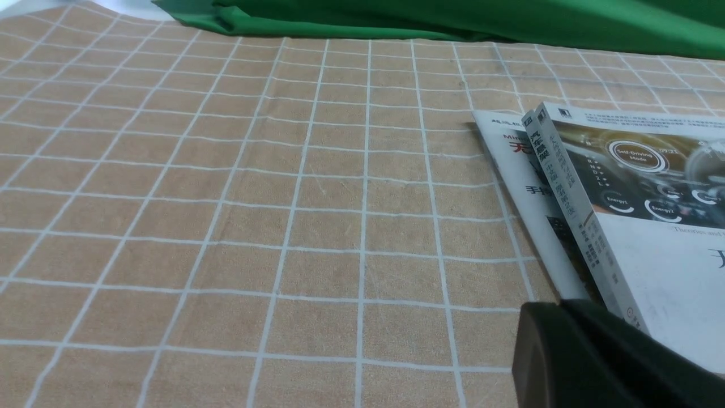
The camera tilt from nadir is 52°.
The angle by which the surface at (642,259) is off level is 3°.
